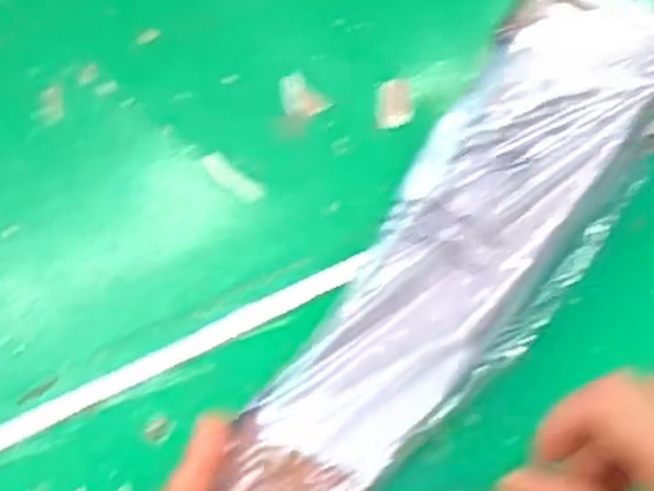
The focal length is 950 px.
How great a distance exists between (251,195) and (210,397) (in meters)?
0.102

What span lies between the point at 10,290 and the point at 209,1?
181 mm

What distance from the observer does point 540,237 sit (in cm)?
39.2

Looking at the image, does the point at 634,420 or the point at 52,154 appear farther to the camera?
the point at 52,154

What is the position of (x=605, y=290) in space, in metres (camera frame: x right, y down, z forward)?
(0.133, 0.022, 0.439)

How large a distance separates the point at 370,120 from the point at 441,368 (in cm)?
15.4

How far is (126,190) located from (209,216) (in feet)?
0.136

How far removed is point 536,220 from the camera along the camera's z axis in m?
0.395

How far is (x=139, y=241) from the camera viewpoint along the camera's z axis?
459 millimetres

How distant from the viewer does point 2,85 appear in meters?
0.496

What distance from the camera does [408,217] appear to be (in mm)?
399

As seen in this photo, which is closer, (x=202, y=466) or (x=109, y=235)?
(x=202, y=466)

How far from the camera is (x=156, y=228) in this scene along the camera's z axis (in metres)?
0.461

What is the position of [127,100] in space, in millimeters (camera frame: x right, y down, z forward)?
(-97, -70, 489)

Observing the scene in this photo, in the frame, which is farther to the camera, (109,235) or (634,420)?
(109,235)

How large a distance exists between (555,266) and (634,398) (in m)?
0.089

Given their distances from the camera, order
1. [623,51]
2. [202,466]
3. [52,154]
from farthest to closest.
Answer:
[52,154], [623,51], [202,466]

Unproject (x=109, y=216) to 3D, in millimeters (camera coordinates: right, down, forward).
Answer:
(-102, -13, 464)

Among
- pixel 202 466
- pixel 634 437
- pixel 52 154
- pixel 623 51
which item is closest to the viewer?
pixel 634 437

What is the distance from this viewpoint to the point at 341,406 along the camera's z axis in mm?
368

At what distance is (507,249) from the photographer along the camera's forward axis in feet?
1.277

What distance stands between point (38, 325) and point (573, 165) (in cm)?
25.0

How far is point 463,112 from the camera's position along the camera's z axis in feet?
1.379
